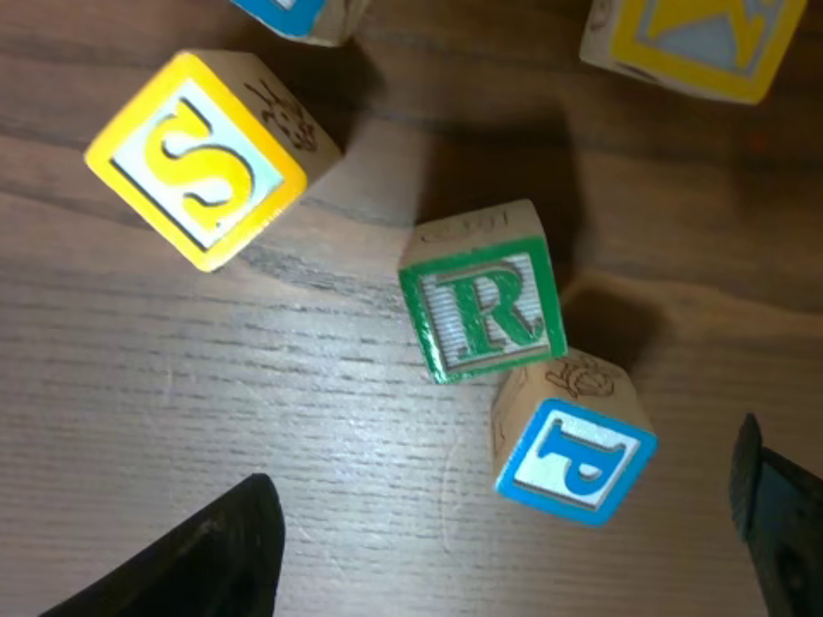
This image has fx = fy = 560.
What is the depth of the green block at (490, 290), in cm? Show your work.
Actual span ≈ 2.9 cm
Endpoints: (409, 310), (552, 275)
Span in the image = √((552 - 409)² + (310 - 275)²) = 147 px
Distance from the camera = focal length × actual span / span in the image = 560 × 2.9 / 147 = 11.0 cm
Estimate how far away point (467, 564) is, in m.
0.180
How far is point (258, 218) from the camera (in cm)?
10.2
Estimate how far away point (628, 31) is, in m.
0.093
